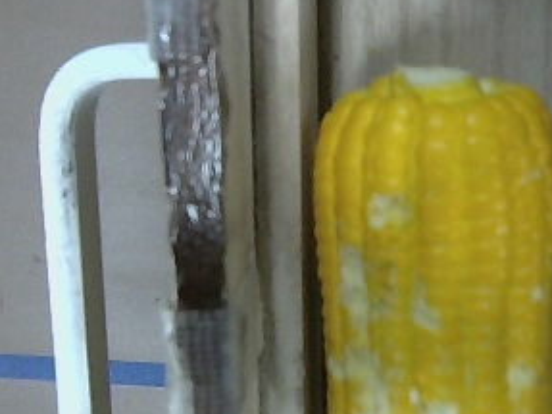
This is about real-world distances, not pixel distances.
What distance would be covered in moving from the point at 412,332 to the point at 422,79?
50mm

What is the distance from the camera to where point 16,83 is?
0.344m

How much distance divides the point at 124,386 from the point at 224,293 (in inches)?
9.14

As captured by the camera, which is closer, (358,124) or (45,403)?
(358,124)

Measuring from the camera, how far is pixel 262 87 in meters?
0.173

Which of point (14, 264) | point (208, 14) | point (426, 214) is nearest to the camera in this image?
point (208, 14)

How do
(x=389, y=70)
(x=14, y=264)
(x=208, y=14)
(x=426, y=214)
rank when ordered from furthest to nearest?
(x=14, y=264), (x=389, y=70), (x=426, y=214), (x=208, y=14)

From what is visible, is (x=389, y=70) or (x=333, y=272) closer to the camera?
(x=333, y=272)

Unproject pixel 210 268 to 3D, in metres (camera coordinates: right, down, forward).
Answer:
(-0.010, 0.010, 0.150)

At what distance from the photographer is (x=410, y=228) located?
0.168 m

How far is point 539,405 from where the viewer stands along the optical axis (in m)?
0.181

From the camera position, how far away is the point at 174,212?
0.149m

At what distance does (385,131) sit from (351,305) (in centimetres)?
3.6

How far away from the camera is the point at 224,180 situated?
14.8 centimetres

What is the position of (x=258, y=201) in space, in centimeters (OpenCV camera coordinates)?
(-0.3, -0.1, 17.6)

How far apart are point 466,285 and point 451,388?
2.2cm

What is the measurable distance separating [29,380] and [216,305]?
24.3cm

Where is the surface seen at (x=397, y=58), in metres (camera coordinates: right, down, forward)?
(0.028, -0.035, 0.208)

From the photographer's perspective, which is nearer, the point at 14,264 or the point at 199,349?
the point at 199,349

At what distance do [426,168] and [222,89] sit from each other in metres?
0.044

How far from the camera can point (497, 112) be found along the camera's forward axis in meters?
0.168

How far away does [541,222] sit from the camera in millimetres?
170

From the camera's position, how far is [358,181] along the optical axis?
17.1cm
